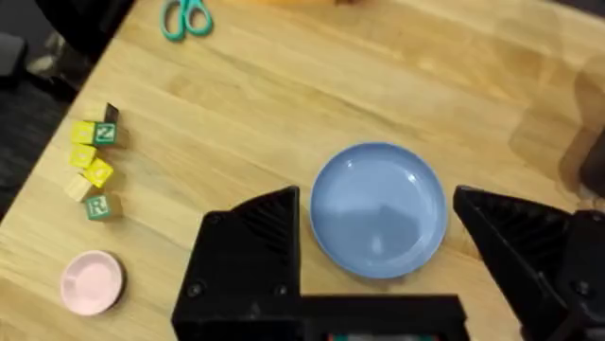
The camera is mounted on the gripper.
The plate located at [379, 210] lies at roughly 0.460 m from the camera.
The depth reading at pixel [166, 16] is 0.535 m.
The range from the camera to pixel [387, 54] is 0.513 m.
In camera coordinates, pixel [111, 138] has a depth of 0.466 m.
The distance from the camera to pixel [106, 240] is 0.464 m.
